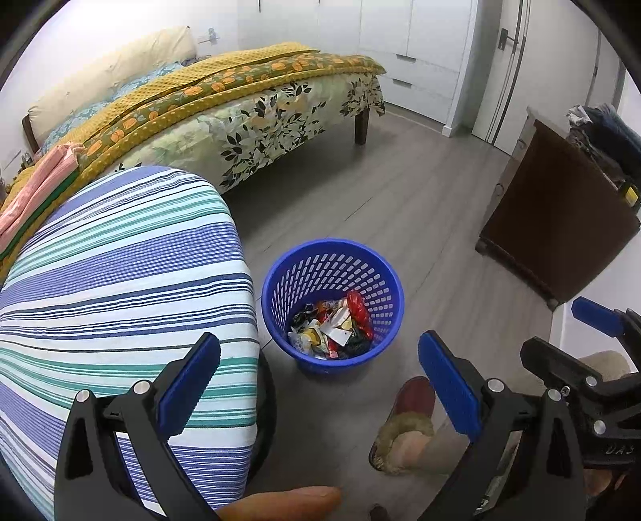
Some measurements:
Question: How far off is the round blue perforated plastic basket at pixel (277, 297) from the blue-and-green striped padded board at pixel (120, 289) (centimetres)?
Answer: 32.6

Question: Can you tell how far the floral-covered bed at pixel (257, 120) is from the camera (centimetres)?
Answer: 61.3

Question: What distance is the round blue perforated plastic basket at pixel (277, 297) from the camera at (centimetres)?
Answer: 49.0

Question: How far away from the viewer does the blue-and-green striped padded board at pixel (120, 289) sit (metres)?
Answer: 0.187

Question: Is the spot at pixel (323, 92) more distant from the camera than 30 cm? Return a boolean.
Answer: true

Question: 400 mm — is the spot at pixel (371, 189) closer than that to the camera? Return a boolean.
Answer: false

